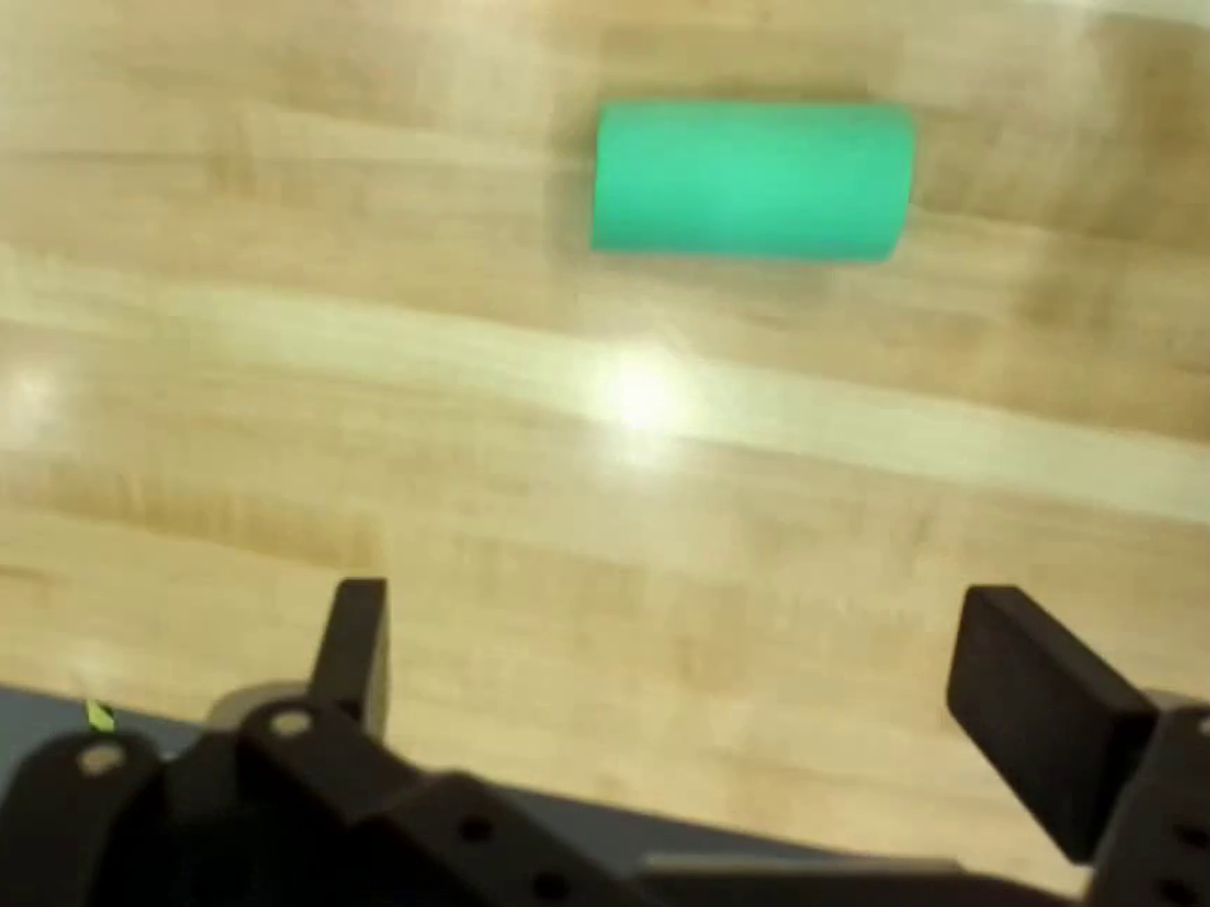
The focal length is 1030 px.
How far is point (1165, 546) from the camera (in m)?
0.325
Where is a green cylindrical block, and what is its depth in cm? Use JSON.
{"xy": [731, 178], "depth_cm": 24.5}
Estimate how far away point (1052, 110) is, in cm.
25.9
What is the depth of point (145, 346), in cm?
33.6
